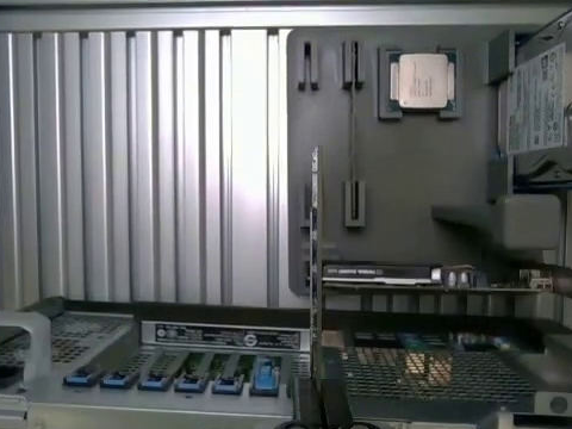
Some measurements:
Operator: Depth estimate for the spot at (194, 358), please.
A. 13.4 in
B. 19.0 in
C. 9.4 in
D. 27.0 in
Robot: A. 13.4 in
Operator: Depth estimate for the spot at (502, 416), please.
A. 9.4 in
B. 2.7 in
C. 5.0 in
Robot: A. 9.4 in
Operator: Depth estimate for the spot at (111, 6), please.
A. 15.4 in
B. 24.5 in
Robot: A. 15.4 in
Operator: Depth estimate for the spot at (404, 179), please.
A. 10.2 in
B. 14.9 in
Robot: B. 14.9 in
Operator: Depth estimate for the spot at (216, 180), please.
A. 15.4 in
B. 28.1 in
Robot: A. 15.4 in
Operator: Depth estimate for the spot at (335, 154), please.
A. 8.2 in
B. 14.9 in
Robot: B. 14.9 in
